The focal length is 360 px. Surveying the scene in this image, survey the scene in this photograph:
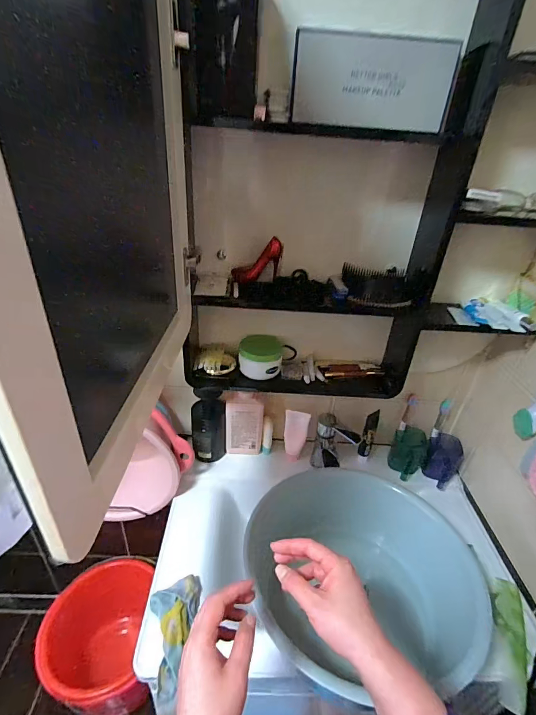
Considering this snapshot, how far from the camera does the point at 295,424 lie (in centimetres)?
89.0

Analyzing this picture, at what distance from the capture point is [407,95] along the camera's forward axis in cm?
55.8

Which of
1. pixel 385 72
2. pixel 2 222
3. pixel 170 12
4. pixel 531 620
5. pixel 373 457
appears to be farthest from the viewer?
pixel 373 457

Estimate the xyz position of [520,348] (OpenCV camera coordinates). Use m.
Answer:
(0.509, -0.018, 0.724)

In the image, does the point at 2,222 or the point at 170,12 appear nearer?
the point at 2,222

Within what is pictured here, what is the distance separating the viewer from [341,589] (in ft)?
1.204

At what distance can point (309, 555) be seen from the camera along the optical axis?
0.410 meters

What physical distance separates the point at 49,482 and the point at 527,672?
2.579 ft

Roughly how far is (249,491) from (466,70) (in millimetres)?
939

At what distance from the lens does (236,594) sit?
15.61 inches

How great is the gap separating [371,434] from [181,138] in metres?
0.763

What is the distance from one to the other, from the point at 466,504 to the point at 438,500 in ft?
0.212

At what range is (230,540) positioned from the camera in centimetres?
83.3

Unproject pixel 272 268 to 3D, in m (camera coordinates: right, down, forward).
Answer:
(0.009, -0.172, 0.693)

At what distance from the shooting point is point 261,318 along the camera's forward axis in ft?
3.347

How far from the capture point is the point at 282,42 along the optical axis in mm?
577

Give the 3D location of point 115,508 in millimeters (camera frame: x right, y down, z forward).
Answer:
(-340, 336, 802)

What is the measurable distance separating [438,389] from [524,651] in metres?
0.510

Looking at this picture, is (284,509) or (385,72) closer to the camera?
(385,72)

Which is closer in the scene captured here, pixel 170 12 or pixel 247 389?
pixel 170 12

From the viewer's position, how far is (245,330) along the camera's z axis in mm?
1020

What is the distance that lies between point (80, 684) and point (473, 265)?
1654 mm

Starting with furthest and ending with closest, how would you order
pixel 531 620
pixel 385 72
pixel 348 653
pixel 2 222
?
pixel 531 620 > pixel 385 72 > pixel 348 653 > pixel 2 222
